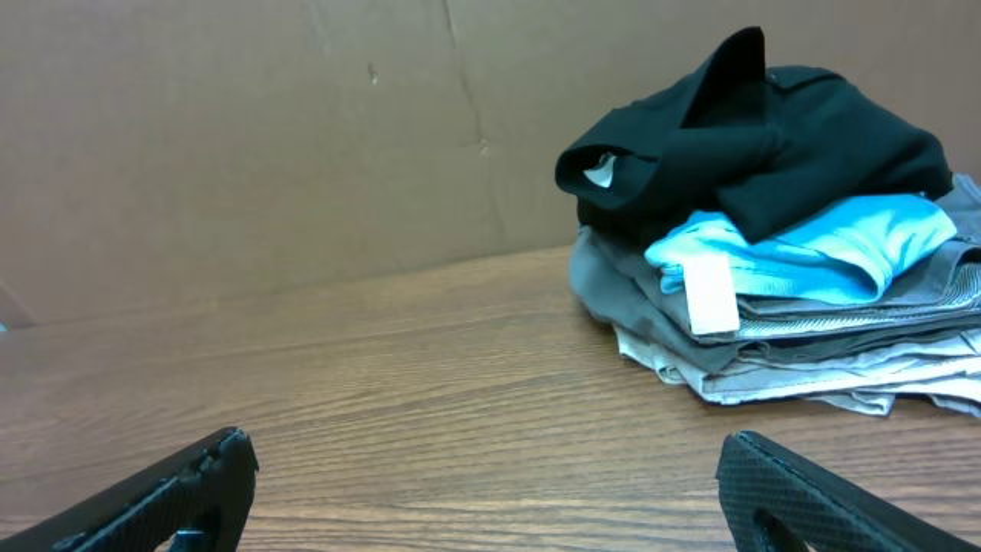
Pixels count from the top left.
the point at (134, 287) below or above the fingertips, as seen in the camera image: Above.
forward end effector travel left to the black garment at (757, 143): 25.0 cm.
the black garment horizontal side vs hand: Right.
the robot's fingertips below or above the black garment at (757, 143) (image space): Below.
